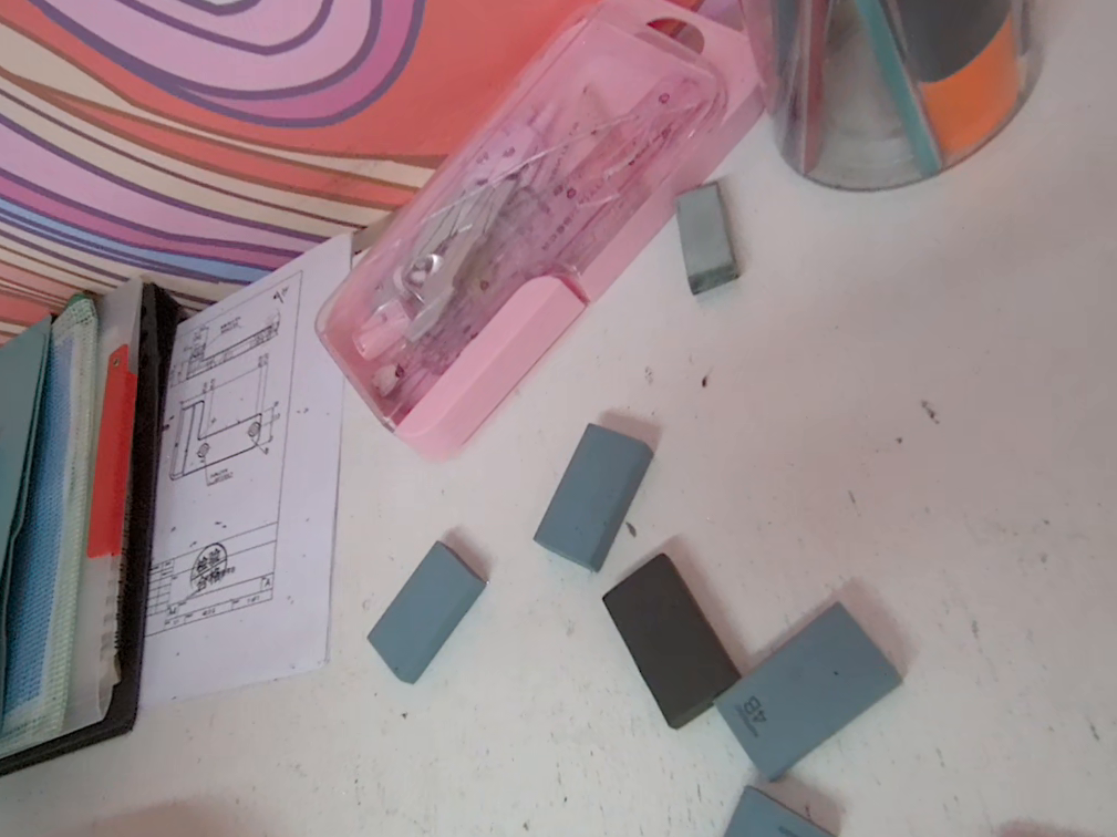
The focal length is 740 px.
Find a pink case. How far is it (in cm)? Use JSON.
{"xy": [624, 112], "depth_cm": 30.8}
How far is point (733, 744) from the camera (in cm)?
22.3
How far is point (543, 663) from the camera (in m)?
0.261
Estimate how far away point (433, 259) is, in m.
0.331
